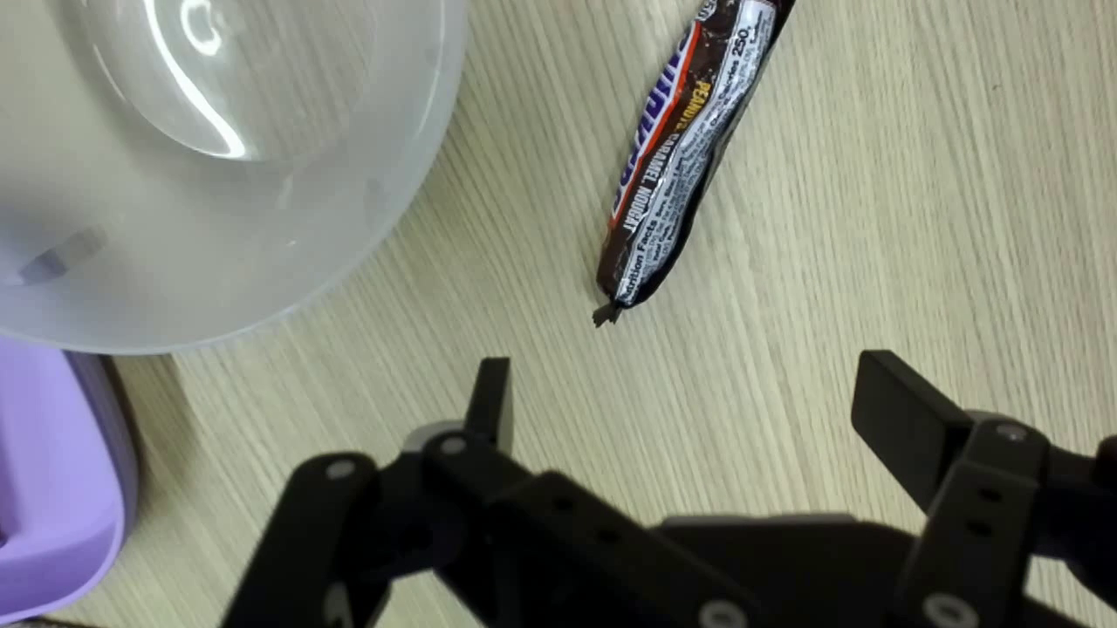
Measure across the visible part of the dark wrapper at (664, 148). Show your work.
Actual span: about 3.3 cm
Edge pixels: (635, 135), (715, 171)
Apparent span = sqrt((715 - 635)^2 + (171 - 135)^2) = 88 px
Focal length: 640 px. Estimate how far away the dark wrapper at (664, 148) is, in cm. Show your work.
Depth = focal length * actual span / apparent span = 640 * 3.3 / 88 = 24.0 cm
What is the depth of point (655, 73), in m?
0.244
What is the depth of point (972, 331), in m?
0.276
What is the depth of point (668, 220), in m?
0.235
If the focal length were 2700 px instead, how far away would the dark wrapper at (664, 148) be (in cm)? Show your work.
Depth = focal length * actual span / apparent span = 2700 * 3.3 / 88 = 101.2 cm
